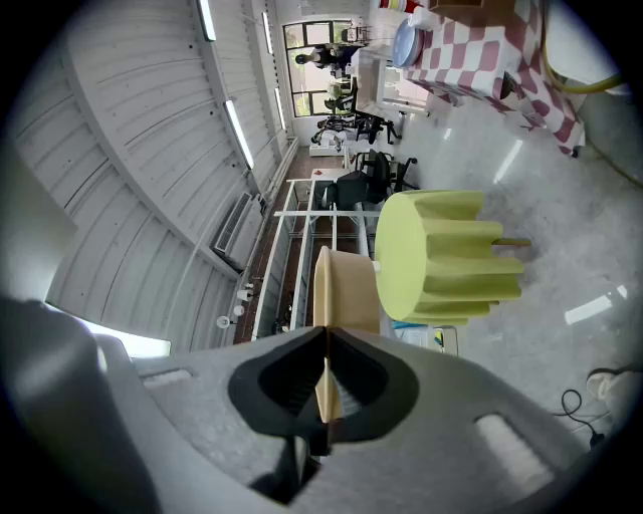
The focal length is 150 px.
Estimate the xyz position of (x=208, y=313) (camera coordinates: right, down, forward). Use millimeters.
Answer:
(-1894, 987, 2067)

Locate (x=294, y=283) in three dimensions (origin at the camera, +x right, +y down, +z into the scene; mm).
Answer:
(-509, 522, 2601)

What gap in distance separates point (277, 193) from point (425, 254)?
4351 mm

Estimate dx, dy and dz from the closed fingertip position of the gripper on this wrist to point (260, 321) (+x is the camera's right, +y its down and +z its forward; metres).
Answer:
(-0.789, 0.803, 1.643)

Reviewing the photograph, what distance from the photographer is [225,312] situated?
2.51m

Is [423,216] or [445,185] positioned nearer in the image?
[423,216]

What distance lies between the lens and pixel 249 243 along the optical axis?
286.3 cm

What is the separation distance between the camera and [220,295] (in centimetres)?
240.8

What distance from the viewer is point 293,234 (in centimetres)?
307.6

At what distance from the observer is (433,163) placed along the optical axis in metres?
1.31

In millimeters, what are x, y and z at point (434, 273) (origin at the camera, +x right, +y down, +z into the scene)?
(373, 68, 452)

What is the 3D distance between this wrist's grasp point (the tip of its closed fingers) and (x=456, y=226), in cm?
59.5

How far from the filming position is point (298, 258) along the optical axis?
287.1 centimetres

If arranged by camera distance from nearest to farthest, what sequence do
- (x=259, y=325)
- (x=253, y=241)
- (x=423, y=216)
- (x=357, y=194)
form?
(x=423, y=216)
(x=259, y=325)
(x=357, y=194)
(x=253, y=241)

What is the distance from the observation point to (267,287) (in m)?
2.00

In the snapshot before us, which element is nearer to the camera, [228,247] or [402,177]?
[402,177]

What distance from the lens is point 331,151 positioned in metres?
5.16

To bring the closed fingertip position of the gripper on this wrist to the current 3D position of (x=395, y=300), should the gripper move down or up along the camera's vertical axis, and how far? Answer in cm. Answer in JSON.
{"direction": "down", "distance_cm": 18.3}

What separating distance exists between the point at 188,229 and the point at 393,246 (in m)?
2.23

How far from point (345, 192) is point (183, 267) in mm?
2595

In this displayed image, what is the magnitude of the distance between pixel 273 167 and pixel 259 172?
1147 millimetres

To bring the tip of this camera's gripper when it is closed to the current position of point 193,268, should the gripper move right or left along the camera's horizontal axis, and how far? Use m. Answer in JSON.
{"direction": "left", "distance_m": 1.893}

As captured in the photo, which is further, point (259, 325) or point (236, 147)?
point (236, 147)

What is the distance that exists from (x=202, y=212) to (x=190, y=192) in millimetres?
376

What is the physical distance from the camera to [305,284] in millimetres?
2453

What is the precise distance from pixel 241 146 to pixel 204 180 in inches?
34.56

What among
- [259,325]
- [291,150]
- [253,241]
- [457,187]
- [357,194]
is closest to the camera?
[457,187]
